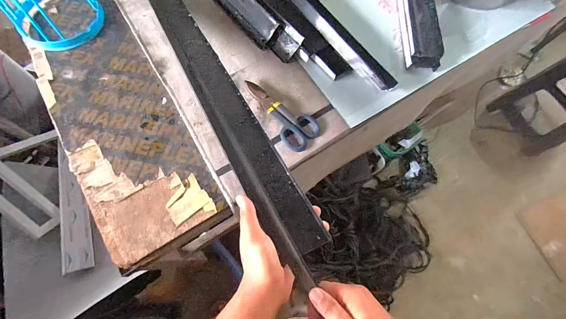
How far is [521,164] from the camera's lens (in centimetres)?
160.7

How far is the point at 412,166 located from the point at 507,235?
613mm

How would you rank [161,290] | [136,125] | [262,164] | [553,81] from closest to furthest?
[262,164]
[136,125]
[161,290]
[553,81]

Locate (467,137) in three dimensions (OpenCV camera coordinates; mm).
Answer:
(1026, -122, 1530)

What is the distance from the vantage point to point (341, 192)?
1317mm

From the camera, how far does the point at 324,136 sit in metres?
0.592

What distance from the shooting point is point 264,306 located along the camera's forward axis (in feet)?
1.009

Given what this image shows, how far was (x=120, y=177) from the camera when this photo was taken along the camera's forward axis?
542 millimetres

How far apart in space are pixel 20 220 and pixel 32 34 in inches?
22.02

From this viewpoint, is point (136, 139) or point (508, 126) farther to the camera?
point (508, 126)

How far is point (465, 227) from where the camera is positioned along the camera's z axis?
56.68 inches

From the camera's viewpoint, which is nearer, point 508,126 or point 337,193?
point 337,193

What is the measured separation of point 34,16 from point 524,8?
1.193 m

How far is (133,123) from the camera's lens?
586 millimetres

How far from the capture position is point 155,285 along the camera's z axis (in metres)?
1.042

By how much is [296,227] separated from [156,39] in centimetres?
57.8

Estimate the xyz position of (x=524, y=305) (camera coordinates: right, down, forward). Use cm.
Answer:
(110.5, 66.9, 126.0)

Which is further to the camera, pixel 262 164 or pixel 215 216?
pixel 215 216

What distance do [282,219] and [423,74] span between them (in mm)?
522

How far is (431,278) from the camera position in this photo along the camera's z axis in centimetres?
133.3

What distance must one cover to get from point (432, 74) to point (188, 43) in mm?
556

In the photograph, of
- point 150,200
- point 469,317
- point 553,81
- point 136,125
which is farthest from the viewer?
point 553,81

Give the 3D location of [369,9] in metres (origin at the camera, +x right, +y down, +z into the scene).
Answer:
(0.228, -0.393, 0.724)
